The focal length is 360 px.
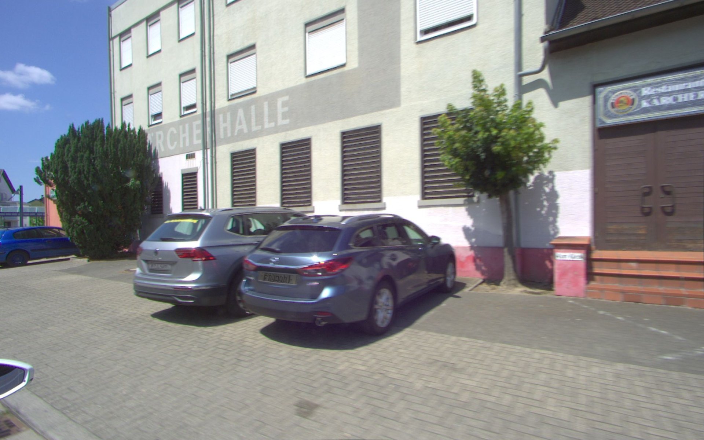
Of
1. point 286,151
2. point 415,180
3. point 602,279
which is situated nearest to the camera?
point 602,279

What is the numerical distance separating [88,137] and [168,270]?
11709mm

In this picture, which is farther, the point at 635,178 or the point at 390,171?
the point at 390,171

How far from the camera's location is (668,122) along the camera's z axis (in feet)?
21.6

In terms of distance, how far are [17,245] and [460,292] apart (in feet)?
52.5

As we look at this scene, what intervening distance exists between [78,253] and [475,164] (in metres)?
16.3

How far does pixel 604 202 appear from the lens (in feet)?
23.3

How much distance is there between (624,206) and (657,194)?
526 millimetres

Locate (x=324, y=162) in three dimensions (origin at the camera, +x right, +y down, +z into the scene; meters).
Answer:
(-0.84, -1.82, 10.71)

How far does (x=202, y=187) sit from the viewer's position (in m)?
13.9

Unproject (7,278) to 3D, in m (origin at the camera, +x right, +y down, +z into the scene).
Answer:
(-9.72, 1.40, 10.13)

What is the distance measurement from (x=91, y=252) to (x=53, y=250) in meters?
1.87

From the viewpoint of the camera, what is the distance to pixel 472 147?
6342 millimetres

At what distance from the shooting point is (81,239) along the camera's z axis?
13.7m

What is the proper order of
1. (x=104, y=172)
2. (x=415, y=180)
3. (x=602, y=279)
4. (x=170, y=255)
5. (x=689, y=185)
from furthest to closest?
(x=104, y=172) → (x=415, y=180) → (x=689, y=185) → (x=602, y=279) → (x=170, y=255)

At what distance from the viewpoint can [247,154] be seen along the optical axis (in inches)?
498

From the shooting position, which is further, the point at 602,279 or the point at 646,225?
the point at 646,225

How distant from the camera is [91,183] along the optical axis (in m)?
13.0

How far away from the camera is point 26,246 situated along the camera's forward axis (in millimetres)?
13633

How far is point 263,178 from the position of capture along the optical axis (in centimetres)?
1208

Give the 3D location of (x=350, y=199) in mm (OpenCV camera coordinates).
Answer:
(-50, -749, 10396)

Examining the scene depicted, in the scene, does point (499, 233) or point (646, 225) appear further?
point (499, 233)

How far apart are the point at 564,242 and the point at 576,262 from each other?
14.0 inches
